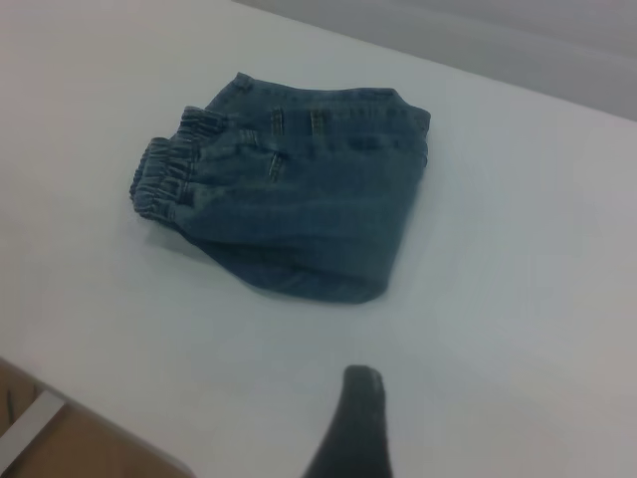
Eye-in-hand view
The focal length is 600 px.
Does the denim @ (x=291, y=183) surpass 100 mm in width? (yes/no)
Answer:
Yes.
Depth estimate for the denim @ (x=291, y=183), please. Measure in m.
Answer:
0.602
